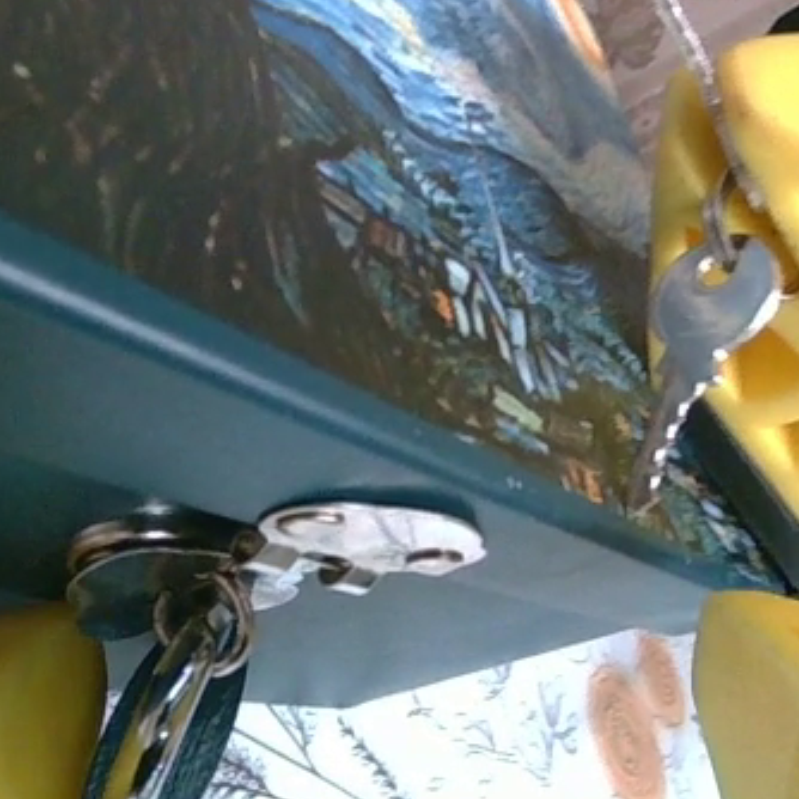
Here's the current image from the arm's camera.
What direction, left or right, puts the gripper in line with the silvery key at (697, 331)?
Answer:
right
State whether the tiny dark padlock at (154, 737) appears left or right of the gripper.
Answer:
left
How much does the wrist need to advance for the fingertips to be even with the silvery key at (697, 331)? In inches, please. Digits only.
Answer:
0.7
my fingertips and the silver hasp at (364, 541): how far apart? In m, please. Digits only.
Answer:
0.025
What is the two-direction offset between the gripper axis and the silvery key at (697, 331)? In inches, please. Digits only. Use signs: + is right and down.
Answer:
(1.3, -1.0)
